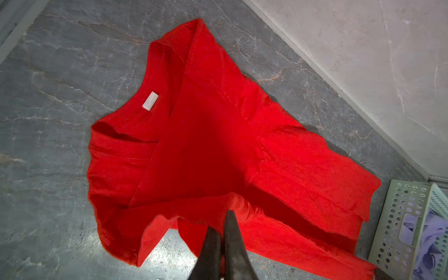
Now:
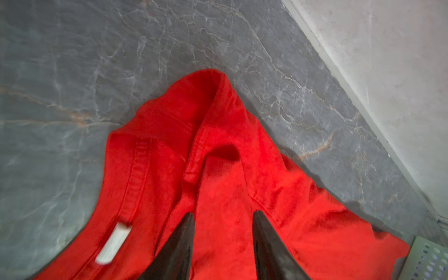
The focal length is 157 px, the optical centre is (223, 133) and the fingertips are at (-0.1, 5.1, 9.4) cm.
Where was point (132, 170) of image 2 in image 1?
[159, 64]
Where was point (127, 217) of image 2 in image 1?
[157, 89]
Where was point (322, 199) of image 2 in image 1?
[276, 108]
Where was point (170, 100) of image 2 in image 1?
[176, 32]
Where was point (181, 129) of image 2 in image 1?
[182, 46]
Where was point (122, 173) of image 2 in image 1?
[155, 65]
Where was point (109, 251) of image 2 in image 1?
[148, 103]
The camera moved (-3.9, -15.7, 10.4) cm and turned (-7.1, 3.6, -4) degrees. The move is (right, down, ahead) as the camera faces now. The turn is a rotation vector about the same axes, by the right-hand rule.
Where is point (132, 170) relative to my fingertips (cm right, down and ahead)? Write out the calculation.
Same point in image 1: (159, 64)
Lens distortion: small, but non-square pixels can throw off triangulation
Estimated depth ~ 11.2 cm
Right of the camera = (x - centre x) * depth / focal length = (132 - 223) * 11.2 / 157 = -6.5 cm
Down from the camera = (y - centre y) * depth / focal length = (170 - 133) * 11.2 / 157 = 2.6 cm
Offset = (right, down, depth) - fingertips = (-6.5, 2.6, 11.2) - (-0.1, 5.1, 9.4) = (-6.4, -2.5, 1.8) cm
Between the fingers? no
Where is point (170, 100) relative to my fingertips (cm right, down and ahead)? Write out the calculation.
Same point in image 1: (176, 32)
Lens distortion: small, but non-square pixels can throw off triangulation
Estimated depth ~ 11.4 cm
Right of the camera ~ -3.9 cm
Down from the camera ~ -2.2 cm
Offset = (right, down, depth) - fingertips = (-3.9, -2.2, 11.4) - (-0.1, 5.1, 9.4) = (-3.8, -7.3, 2.0) cm
Between the fingers? no
